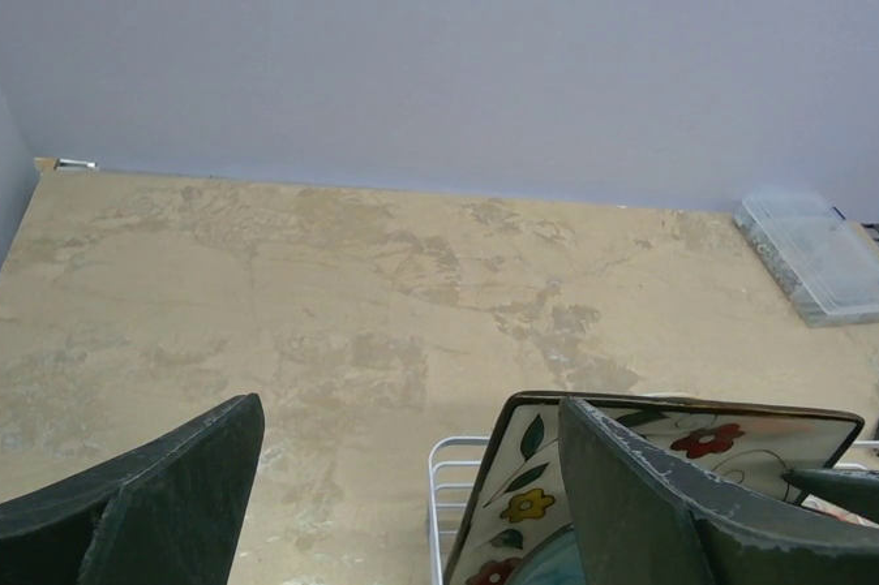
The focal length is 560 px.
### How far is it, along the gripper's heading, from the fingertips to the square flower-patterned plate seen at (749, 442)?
81 millimetres more.

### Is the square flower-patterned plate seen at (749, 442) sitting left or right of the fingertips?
Right, I think.

